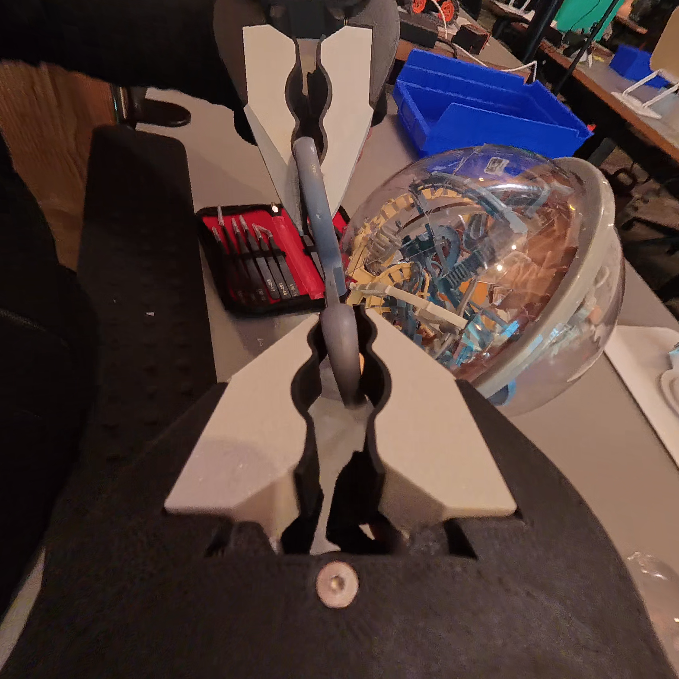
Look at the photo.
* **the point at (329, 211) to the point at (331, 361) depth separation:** 44 millimeters
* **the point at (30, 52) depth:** 285 millimeters
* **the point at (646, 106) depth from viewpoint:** 1631 millimeters
